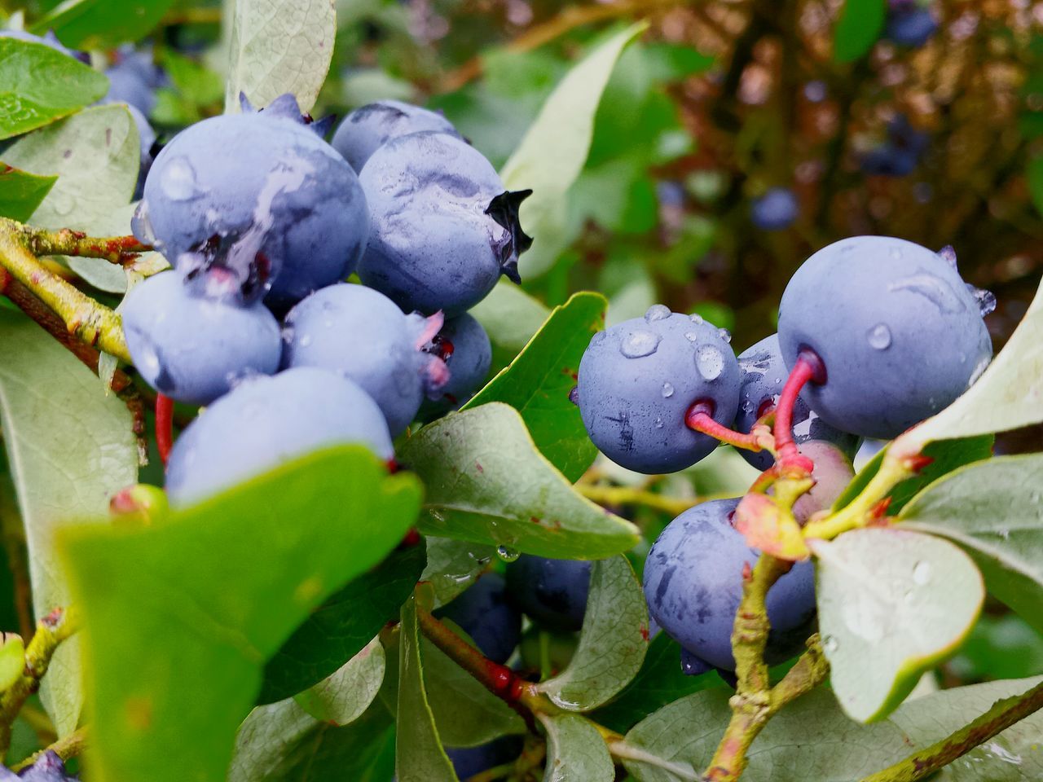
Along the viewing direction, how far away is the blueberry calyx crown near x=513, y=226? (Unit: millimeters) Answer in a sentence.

From the lens, the blueberry calyx crown near x=513, y=226 is about 104 millimeters away.

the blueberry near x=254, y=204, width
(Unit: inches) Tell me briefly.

The blueberry near x=254, y=204 is roughly 0.6 inches across.

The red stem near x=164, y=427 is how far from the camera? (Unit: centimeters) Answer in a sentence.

The range from the camera to the red stem near x=164, y=427 is 9.3 centimeters.

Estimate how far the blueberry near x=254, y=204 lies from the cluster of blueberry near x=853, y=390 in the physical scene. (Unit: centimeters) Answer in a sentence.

Measured point to point, the cluster of blueberry near x=853, y=390 and the blueberry near x=254, y=204 are 4.2 centimeters apart.

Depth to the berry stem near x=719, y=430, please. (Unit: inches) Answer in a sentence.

The berry stem near x=719, y=430 has a depth from the camera of 3.9 inches.

